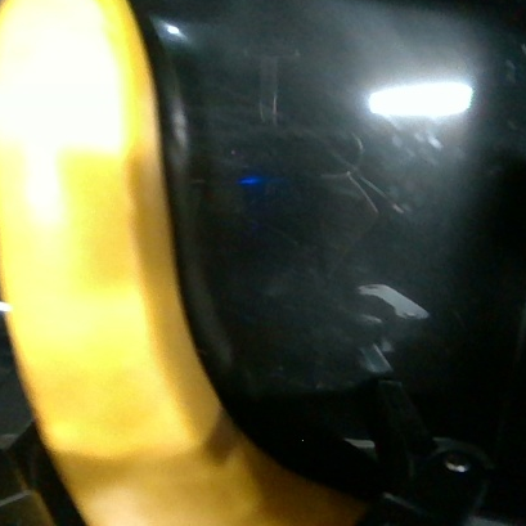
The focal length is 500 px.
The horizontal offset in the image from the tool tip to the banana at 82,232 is 3 centimeters to the left.
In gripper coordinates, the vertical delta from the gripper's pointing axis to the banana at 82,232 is 7 centimeters up.
